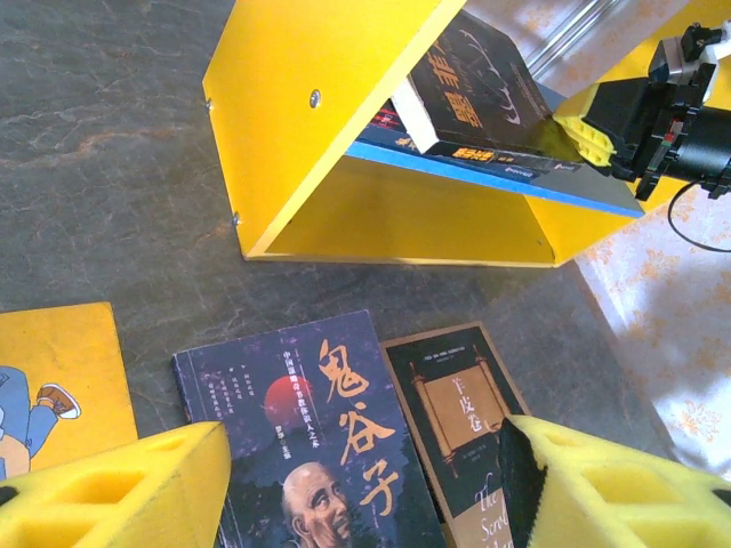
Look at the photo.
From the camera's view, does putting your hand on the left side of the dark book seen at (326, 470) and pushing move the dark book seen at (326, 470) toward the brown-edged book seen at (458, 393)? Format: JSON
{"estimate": "yes"}

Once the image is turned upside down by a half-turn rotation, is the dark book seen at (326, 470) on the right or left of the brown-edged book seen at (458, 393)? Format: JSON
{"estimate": "right"}

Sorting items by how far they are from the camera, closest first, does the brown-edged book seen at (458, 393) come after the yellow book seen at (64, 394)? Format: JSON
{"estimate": "yes"}

